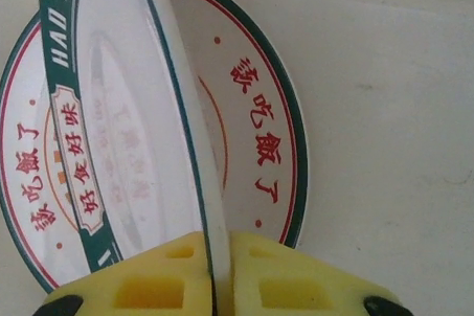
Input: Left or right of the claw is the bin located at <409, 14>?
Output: Easy: right.
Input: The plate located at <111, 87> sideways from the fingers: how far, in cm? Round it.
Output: Probably 5 cm left.
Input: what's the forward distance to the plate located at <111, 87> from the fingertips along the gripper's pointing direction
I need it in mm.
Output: Close to 88 mm.
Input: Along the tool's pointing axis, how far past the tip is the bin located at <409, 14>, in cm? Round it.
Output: 9 cm.
